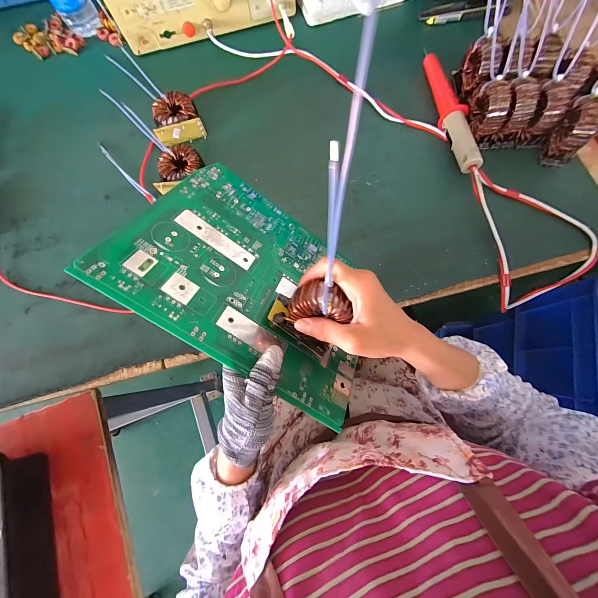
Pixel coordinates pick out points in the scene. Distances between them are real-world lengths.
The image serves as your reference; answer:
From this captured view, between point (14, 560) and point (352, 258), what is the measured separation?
53.3cm

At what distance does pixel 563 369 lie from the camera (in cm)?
51.3

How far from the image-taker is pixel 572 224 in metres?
0.412

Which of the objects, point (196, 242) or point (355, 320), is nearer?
point (355, 320)

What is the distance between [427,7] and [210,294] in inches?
26.50

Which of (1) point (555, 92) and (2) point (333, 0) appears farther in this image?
(2) point (333, 0)

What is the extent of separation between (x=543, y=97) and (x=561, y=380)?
1.569 feet

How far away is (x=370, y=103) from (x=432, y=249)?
27.8 cm

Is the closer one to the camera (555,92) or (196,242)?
(196,242)

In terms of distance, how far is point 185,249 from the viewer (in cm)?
27.7

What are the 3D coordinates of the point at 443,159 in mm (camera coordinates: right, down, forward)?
(231, -223, 439)

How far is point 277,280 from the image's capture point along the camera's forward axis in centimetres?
32.1

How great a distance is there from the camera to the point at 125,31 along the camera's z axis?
1.558 ft

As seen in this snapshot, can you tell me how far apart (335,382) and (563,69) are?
1.708 ft

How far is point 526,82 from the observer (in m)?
0.381

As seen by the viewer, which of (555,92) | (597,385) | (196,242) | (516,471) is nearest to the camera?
(516,471)

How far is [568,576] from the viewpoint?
6.19 inches

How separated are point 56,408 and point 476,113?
2.494 ft

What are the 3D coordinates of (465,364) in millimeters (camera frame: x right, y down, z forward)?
(171, 67, 282)

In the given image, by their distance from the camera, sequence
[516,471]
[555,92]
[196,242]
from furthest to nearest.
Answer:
[555,92]
[196,242]
[516,471]

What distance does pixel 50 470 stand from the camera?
0.366 meters

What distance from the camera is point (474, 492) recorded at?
197mm

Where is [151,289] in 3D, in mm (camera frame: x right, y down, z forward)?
(-130, -9, 241)
